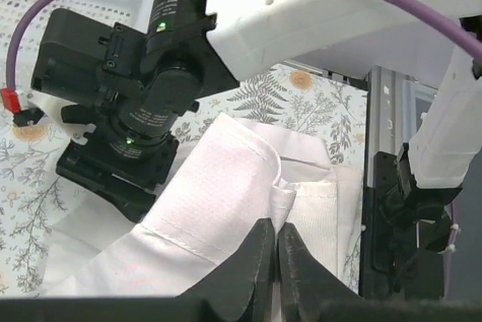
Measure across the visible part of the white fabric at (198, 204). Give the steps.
Physical span ≈ 40.8 cm
Endpoints: (60, 222), (360, 184)
Apparent span = √((360 - 60)² + (222 - 184)²) = 302 px
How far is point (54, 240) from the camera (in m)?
0.460
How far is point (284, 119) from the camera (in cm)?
63.4
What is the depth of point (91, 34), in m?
0.302
